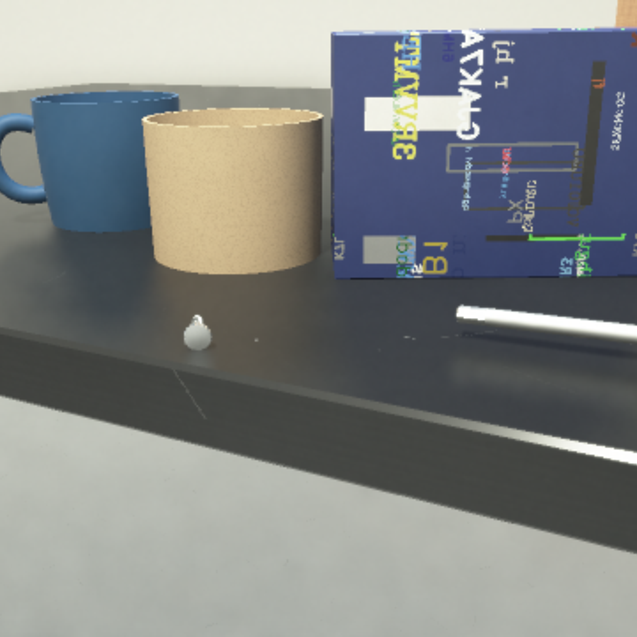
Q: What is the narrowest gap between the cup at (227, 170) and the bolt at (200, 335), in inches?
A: about 3.1 in
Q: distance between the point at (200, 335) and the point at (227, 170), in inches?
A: about 4.1 in
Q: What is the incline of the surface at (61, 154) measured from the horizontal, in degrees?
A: about 87°
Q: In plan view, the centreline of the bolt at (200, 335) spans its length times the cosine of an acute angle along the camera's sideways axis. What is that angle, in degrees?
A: about 82°
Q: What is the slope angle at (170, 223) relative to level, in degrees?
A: about 89°
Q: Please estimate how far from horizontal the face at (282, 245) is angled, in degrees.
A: about 89°
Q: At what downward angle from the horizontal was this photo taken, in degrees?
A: about 19°
